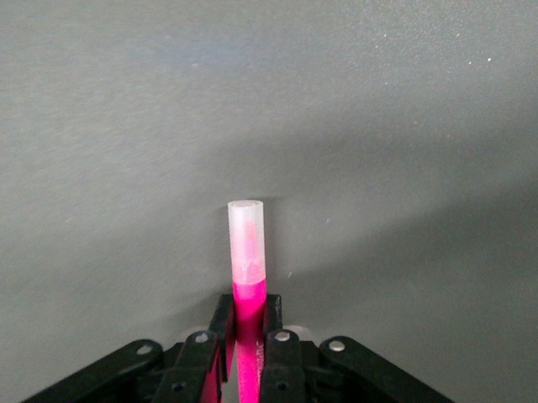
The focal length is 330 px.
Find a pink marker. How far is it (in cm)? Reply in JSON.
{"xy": [245, 213], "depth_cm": 14.1}
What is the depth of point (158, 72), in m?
0.144
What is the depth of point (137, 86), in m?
0.145
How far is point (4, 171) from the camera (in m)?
0.151
